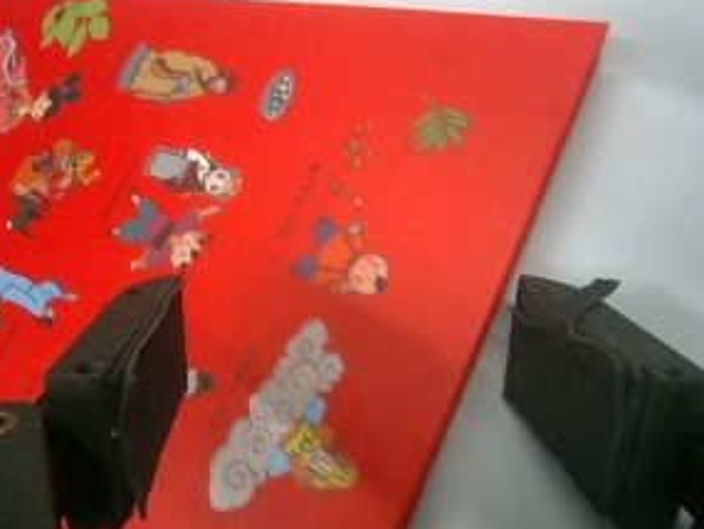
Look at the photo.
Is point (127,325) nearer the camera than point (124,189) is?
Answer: yep
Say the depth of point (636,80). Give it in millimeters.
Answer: 124 mm
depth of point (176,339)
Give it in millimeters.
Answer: 87 mm
